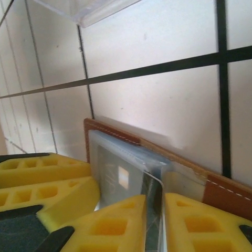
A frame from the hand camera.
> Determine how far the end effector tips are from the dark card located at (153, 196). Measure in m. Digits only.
0.003
